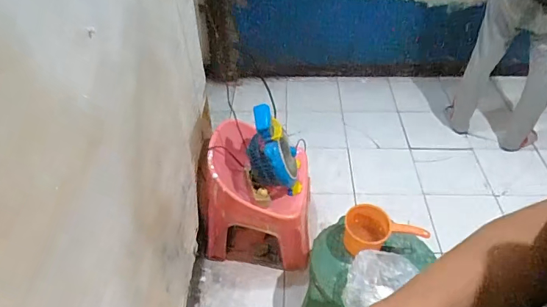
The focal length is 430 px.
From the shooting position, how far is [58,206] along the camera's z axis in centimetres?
77.3

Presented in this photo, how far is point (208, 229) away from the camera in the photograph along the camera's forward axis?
57.66 inches

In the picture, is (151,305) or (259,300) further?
(259,300)

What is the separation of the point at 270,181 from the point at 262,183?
0.086 ft

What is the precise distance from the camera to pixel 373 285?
3.897 feet

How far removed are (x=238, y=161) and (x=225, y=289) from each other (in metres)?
0.46

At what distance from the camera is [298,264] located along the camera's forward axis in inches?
62.42

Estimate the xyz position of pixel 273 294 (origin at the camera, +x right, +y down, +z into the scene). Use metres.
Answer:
(0.001, 0.475, 1.444)

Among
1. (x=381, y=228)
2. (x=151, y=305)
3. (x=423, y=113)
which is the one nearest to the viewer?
(x=151, y=305)

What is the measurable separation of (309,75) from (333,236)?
133.1 cm

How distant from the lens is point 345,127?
2.15m

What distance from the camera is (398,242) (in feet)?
4.53

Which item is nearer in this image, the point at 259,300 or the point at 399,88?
the point at 259,300

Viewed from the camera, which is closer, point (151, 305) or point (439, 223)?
point (151, 305)

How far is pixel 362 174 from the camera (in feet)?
6.11

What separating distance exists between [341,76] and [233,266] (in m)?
1.40

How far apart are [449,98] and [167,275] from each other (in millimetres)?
1853

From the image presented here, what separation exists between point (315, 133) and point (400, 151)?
0.41 metres

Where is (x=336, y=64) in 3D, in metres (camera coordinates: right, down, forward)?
(0.401, -0.570, 2.744)

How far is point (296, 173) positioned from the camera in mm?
1438

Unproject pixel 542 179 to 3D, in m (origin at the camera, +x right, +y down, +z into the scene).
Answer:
(1.177, 0.114, 1.883)

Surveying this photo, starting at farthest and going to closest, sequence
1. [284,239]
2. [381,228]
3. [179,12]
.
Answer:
[284,239] > [381,228] > [179,12]

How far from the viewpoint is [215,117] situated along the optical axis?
2.35m
